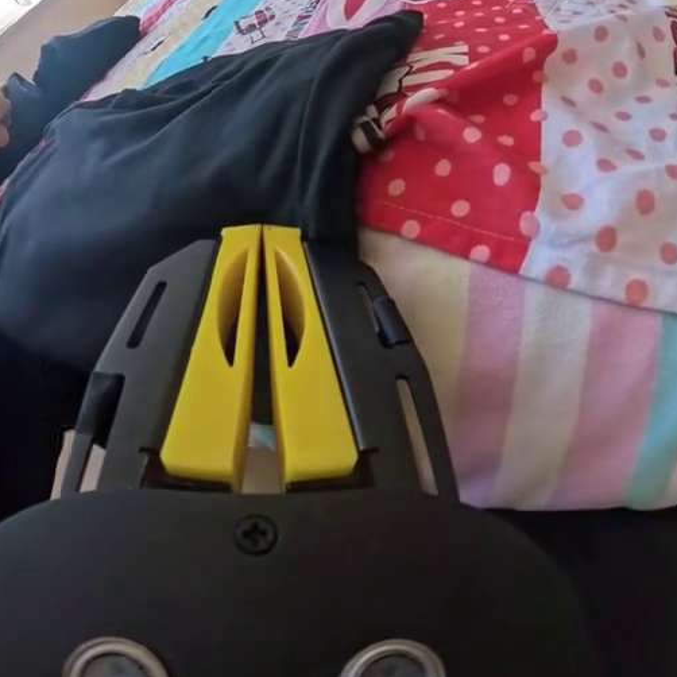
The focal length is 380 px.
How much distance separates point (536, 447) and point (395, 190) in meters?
0.113

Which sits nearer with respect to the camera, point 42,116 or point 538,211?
point 538,211

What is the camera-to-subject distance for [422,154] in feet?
0.493

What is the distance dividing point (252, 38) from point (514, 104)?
33.5 cm

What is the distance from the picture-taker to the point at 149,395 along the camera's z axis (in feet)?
0.222

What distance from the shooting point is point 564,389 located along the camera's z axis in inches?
4.73

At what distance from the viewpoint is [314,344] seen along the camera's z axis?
8.4 centimetres

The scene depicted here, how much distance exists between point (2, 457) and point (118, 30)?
0.783 metres

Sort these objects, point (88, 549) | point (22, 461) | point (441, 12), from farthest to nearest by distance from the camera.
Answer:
1. point (22, 461)
2. point (441, 12)
3. point (88, 549)

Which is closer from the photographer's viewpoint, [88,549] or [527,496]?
[88,549]

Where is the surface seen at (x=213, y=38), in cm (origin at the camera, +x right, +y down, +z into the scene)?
(-14.6, -37.6, 35.9)

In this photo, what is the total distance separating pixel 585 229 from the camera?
0.370 feet

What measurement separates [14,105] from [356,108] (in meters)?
0.734

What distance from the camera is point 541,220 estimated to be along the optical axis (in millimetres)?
119

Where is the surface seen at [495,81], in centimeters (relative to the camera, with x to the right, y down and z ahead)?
(8.0, -11.1, 14.4)

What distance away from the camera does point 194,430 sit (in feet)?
0.216

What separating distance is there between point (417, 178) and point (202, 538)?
0.480 ft

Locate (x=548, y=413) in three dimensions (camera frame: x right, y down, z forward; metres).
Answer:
(0.072, 0.028, 0.124)

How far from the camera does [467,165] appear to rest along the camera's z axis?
0.448ft

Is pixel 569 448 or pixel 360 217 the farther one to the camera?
pixel 360 217

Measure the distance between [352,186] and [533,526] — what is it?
6.33 inches

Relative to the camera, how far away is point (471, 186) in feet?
0.447

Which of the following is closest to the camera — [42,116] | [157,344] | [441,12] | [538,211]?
[157,344]
